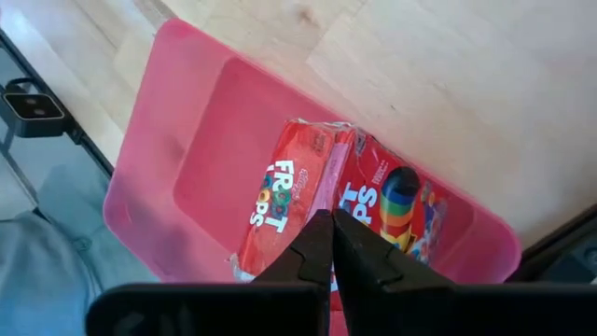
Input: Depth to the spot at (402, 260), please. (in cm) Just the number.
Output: 6.6
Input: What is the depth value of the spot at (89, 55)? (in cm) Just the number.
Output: 33.5
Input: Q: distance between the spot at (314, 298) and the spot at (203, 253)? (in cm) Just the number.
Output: 27.4
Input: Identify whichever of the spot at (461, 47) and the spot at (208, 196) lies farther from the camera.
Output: spot at (208, 196)
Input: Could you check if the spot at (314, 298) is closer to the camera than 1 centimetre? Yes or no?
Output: No
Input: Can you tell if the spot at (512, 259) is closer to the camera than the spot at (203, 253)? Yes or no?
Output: Yes
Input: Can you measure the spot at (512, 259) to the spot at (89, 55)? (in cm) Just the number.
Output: 44.4
